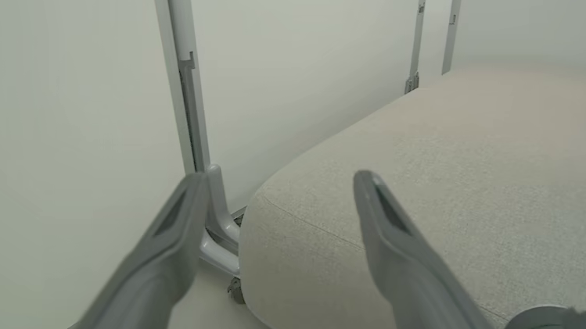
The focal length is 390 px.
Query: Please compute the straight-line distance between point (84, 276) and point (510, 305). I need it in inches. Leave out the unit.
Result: 26.8
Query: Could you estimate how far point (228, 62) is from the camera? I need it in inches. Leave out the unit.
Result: 32.4
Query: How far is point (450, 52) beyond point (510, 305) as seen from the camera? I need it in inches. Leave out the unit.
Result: 42.9
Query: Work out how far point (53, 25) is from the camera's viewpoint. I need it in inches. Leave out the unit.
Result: 21.4
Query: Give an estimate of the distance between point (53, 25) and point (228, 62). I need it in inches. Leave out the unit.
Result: 13.8
